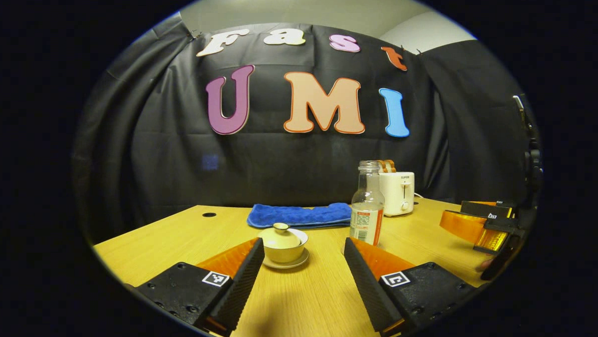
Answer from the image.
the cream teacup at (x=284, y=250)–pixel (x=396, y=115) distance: 77 cm
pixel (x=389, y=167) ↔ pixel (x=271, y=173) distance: 44 cm
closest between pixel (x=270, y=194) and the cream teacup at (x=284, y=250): The cream teacup at (x=284, y=250)
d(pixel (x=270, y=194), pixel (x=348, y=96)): 56 cm
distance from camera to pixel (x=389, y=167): 50 cm
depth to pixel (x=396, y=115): 62 cm
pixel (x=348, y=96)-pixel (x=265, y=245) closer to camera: Pixel (x=265, y=245)
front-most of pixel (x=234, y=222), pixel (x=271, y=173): Pixel (x=234, y=222)
